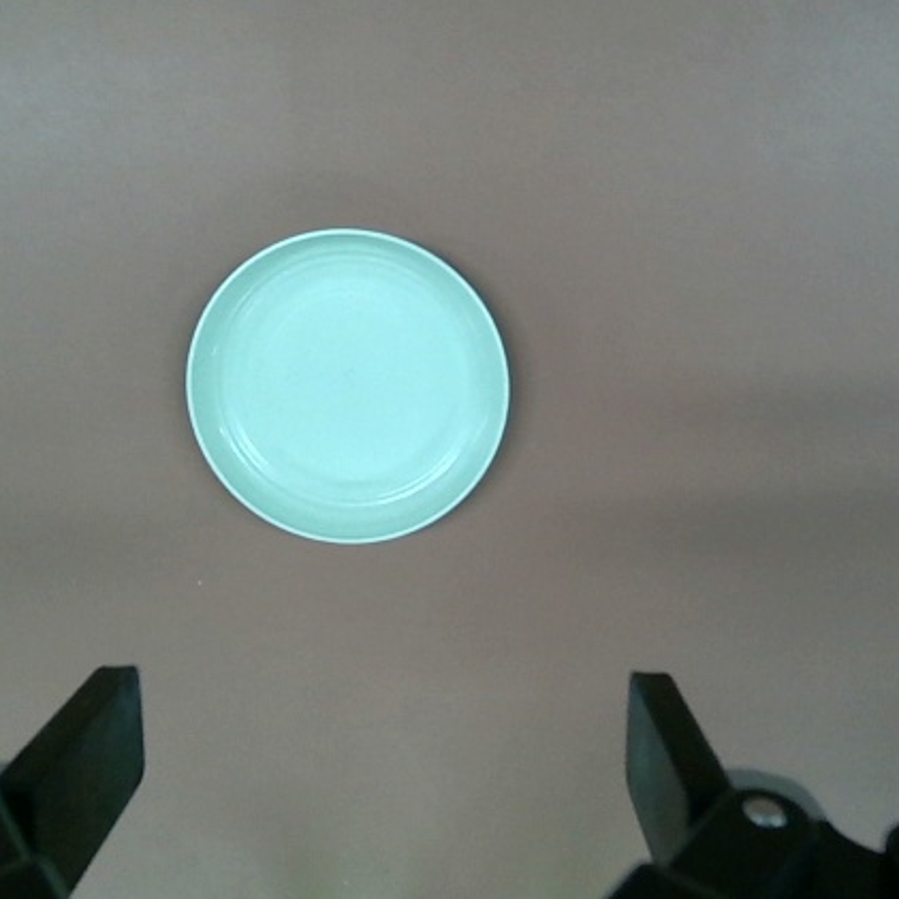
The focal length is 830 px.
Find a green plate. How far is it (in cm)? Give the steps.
Location: (349, 385)
Opposite edges: (186, 386), (511, 386)
Size in the image = 511 − 186 = 325 px
Real size ≈ 20.0 cm
Depth = focal length × real size / size in the image = 830 × 20.0 / 325 = 51.1 cm
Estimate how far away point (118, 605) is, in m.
0.569
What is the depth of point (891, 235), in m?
0.507
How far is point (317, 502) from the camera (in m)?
0.539
